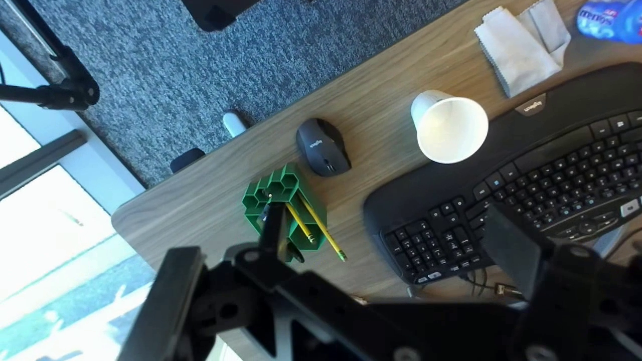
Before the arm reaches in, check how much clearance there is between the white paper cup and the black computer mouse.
4.1 inches
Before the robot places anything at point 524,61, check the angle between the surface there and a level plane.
9°
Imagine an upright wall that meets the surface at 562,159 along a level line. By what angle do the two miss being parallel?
86°
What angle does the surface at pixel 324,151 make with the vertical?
85°
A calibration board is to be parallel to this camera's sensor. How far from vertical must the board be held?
65°
